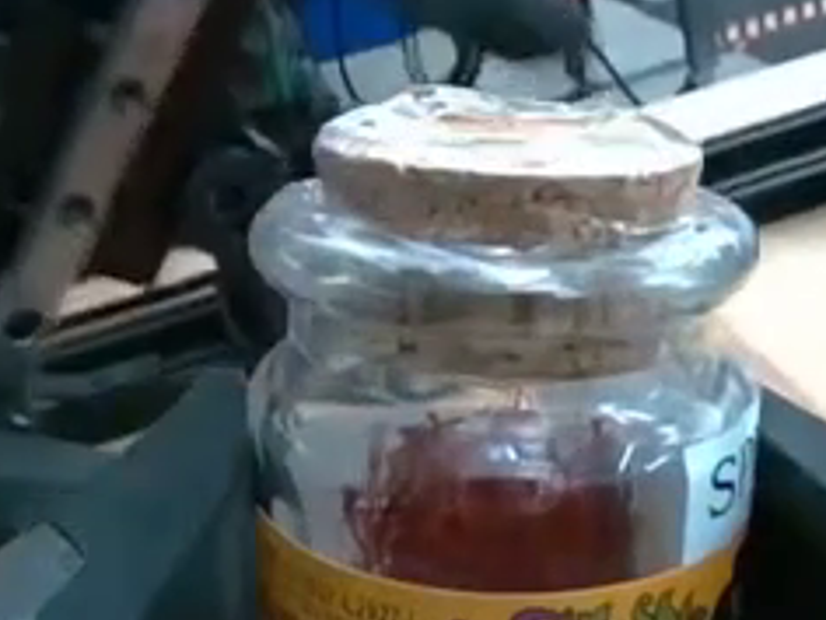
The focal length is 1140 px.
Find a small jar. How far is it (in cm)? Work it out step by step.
Pixel: (502, 404)
Opposite edges: (264, 472), (750, 472)
Size in the image = 750 - 264 = 486 px
Physical size: about 3.6 cm
Distance from the camera = focal length * physical size / size in the image = 1140 * 3.6 / 486 = 8.4 cm
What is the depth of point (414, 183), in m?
0.082
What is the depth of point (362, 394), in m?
0.083
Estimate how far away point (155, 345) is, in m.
0.568
